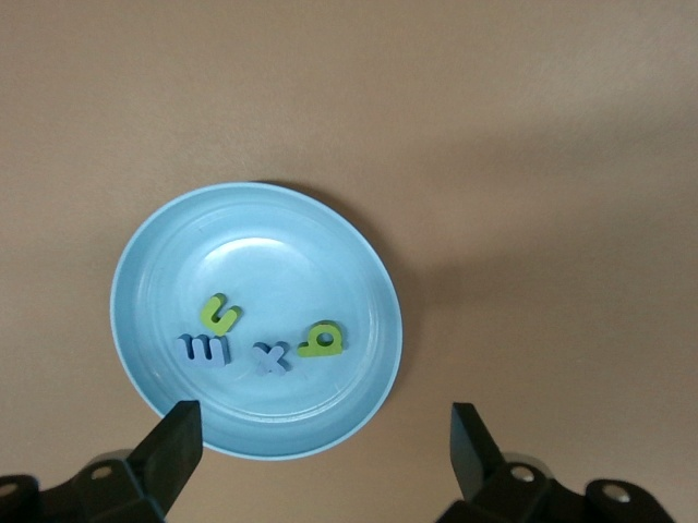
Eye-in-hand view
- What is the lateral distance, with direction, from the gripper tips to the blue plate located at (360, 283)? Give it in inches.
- Best guess: 0.6 in to the right.
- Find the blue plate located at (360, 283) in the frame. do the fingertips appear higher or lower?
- The fingertips are lower in the frame.
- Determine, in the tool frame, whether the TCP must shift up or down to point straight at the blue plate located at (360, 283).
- Move the gripper up.
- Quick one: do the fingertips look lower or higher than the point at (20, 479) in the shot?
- In the shot, the fingertips appear higher than the point at (20, 479).
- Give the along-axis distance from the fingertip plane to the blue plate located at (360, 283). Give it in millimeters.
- Around 125 mm to go.
